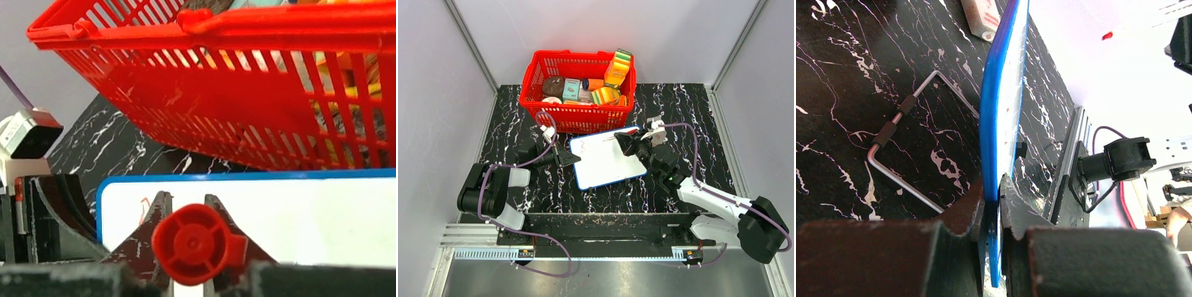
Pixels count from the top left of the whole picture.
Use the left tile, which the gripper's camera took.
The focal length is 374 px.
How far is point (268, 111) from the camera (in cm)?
31.5
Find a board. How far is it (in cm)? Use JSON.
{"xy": [345, 219], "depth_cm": 23.3}
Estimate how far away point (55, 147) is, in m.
0.74
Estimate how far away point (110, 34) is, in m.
0.32
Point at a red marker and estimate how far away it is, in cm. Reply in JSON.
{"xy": [190, 245], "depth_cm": 7.7}
